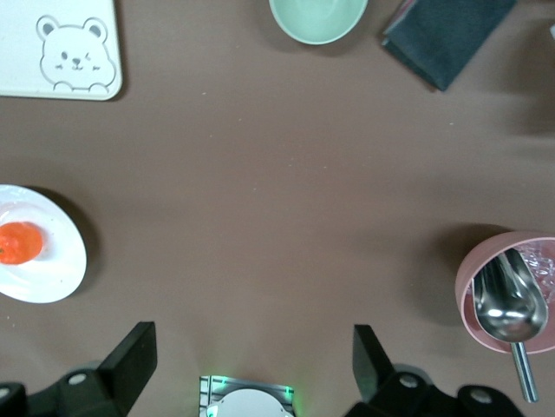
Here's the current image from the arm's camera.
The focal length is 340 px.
* **L/R of the green bowl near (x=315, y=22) w.r.t. gripper:** Right
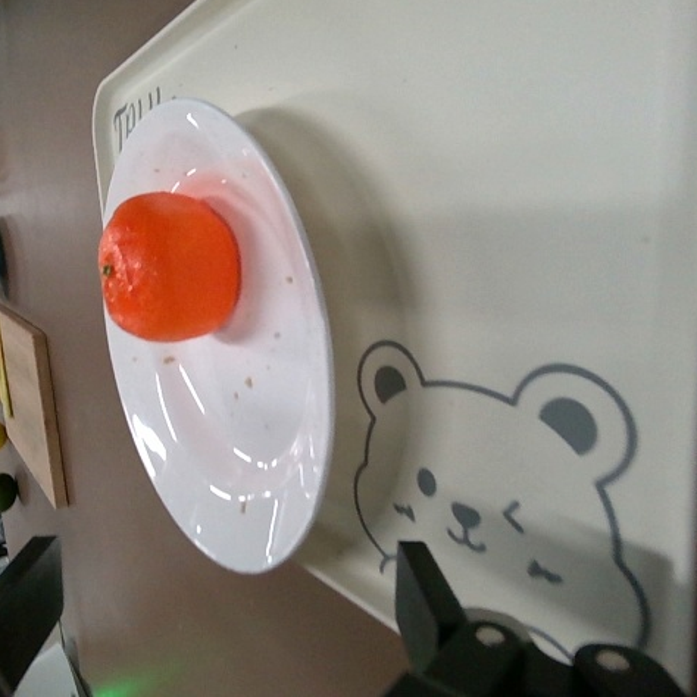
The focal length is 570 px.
* **L/R of the plate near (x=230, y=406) w.r.t. gripper:** Left
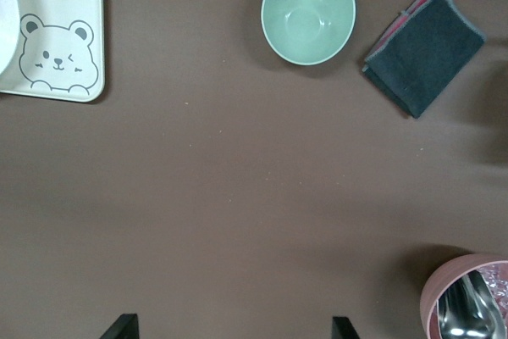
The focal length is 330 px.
* **L/R of the green bowl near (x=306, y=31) w.r.t. gripper:** Right
